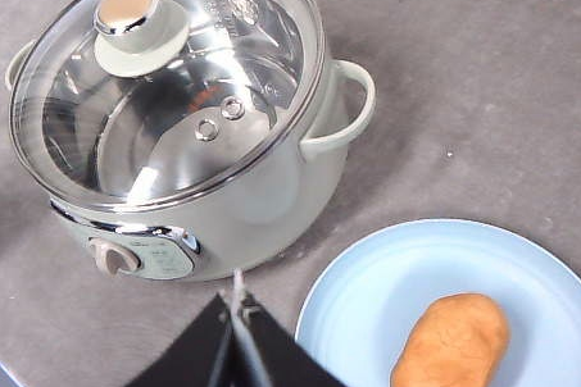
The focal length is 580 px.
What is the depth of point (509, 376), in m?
0.376
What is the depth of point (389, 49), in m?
0.544
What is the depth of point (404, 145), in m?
0.488
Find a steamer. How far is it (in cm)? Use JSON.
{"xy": [187, 107], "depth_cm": 52.7}
